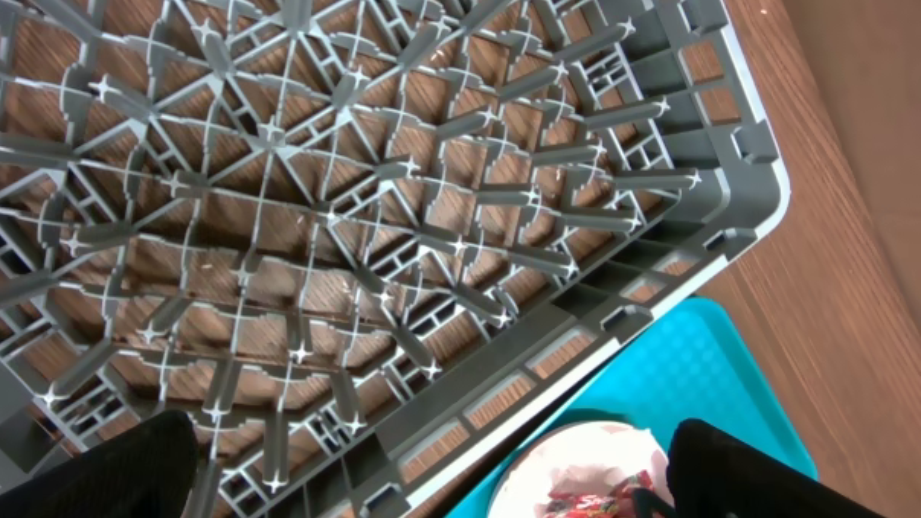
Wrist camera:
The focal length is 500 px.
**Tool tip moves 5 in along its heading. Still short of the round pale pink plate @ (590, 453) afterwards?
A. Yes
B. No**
A.

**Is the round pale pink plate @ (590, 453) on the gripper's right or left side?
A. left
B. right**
B.

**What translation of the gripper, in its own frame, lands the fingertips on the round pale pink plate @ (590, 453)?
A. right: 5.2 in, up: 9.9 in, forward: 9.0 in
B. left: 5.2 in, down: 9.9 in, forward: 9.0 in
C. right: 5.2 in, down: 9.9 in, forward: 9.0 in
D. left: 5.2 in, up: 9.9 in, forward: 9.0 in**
C.

